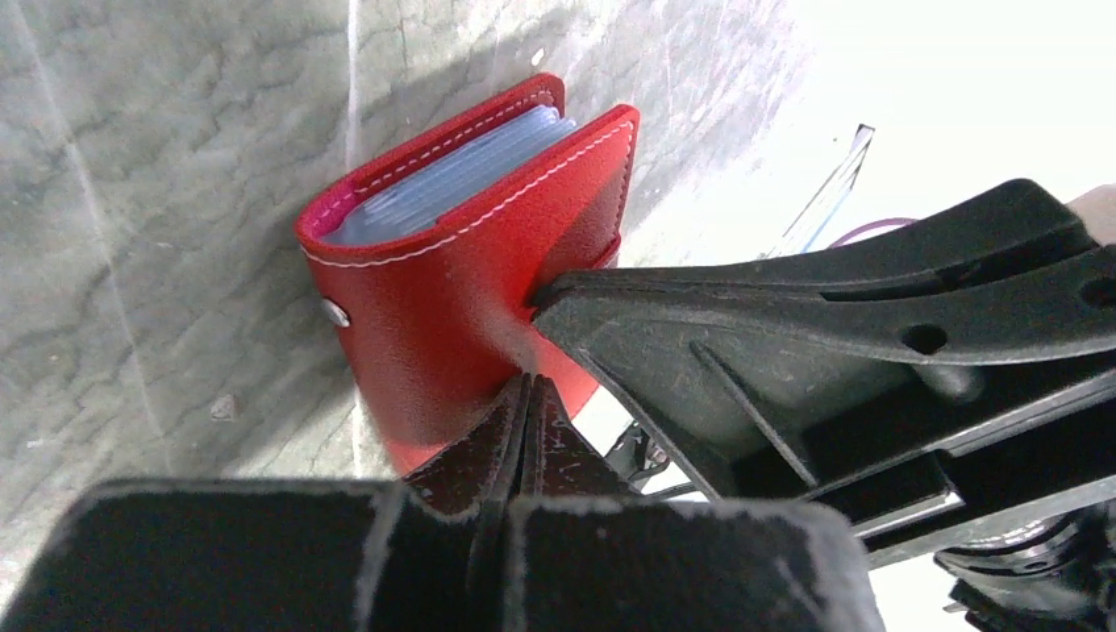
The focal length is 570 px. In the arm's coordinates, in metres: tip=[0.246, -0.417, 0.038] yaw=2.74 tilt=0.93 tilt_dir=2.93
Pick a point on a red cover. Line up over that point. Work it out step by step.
Red cover: at (432, 290)
Going straight down, the gripper lands at: (462, 343)
Offset right in the image: about -0.024 m
Offset up in the image: about 0.046 m
Image right, in the arm's axes = (cos(yaw), sin(yaw)) = (cos(2.74), sin(2.74)) = (-0.920, 0.391)
Image up, in the arm's axes = (-sin(yaw), cos(yaw)) = (-0.391, -0.920)
Move = offset right * image right + offset up * image up = -0.024 * (-0.920, 0.391) + 0.046 * (-0.391, -0.920) = (0.004, -0.052) m
Target = tip + move = (0.246, -0.417) + (0.004, -0.052) = (0.250, -0.469) m
Distance to move = sqrt(0.004^2 + (-0.052)^2) = 0.052 m
Lined up before the move (within 0.02 m)? 0.052 >= 0.02, so no
